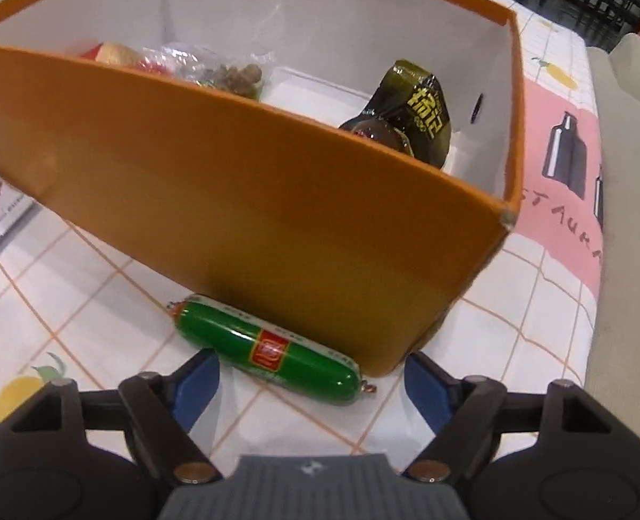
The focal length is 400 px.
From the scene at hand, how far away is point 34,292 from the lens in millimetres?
168

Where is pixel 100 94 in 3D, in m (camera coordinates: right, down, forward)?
(-0.067, -0.051, 0.101)

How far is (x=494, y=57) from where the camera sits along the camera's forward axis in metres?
0.221

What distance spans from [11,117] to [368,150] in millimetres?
167

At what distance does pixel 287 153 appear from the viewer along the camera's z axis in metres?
0.092

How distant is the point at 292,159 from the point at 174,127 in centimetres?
3.6

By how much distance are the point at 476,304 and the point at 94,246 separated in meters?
0.204

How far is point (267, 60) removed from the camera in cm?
29.8

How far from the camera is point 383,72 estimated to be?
27.0cm

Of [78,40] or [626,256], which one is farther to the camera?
[626,256]

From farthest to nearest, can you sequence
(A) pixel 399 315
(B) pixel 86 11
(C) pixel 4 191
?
1. (B) pixel 86 11
2. (C) pixel 4 191
3. (A) pixel 399 315

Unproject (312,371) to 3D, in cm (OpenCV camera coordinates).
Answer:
(-0.3, 4.3, 14.9)

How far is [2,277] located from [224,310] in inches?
5.39

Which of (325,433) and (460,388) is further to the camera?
(325,433)

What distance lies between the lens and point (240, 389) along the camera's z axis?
0.160 metres

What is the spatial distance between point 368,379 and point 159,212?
0.111m

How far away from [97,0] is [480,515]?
34.7 cm

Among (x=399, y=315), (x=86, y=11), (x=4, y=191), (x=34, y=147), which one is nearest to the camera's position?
(x=399, y=315)

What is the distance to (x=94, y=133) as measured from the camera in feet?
0.383

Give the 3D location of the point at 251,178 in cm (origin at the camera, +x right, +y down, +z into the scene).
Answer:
(-1.8, -2.2, 10.3)

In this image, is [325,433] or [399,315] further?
[325,433]

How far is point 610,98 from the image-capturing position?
0.471 metres

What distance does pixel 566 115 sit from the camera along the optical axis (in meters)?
0.355
